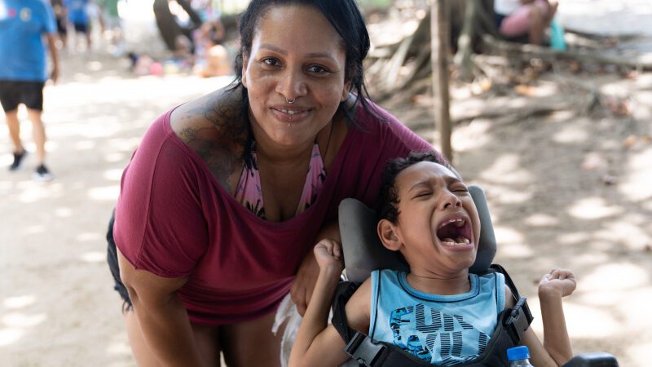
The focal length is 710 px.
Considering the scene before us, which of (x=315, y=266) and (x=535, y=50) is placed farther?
(x=535, y=50)

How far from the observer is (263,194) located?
7.86 feet

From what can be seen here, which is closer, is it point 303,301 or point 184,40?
point 303,301

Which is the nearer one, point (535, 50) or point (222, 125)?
point (222, 125)

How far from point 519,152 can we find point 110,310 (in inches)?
139

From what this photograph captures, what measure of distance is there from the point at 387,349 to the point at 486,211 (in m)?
0.67

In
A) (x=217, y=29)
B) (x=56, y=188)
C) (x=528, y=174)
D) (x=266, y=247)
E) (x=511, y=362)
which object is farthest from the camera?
(x=217, y=29)

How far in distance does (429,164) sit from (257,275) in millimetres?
734

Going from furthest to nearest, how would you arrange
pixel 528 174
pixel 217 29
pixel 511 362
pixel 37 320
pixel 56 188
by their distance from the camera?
1. pixel 217 29
2. pixel 56 188
3. pixel 528 174
4. pixel 37 320
5. pixel 511 362

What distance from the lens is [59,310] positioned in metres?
4.41

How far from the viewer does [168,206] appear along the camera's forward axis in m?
2.19

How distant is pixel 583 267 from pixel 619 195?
109cm

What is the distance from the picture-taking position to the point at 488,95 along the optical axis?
23.2 ft

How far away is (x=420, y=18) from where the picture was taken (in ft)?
29.7

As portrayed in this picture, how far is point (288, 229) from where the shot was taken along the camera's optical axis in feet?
7.92

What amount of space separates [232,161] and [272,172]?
19 cm

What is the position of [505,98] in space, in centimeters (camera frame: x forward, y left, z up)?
(693, -174, 83)

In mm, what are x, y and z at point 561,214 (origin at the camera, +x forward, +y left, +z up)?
(5082, -1677, -223)

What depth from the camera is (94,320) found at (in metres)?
4.28

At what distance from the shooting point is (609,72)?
22.7ft

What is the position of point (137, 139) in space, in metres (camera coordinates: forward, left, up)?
(8.23, 2.17, 0.50)

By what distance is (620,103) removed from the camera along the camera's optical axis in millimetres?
6125

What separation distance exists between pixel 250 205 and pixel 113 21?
42.4 feet
